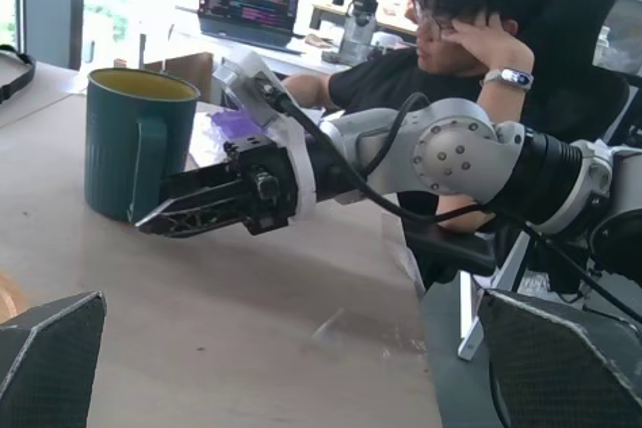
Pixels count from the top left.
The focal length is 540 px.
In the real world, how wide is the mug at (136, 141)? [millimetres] ~71 millimetres
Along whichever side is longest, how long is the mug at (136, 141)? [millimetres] ~114 millimetres
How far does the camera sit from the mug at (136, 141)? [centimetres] ~35.5 centimetres
